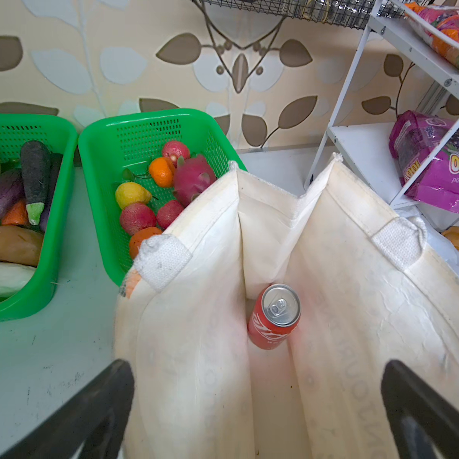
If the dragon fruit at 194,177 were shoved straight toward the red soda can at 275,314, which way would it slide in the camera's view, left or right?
Right.
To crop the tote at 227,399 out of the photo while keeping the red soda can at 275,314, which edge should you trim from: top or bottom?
Bottom.
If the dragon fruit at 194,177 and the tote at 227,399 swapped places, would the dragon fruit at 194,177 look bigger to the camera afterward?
Yes.
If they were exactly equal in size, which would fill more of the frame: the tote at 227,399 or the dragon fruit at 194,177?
The tote.
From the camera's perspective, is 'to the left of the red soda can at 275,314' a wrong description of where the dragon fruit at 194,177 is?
No.
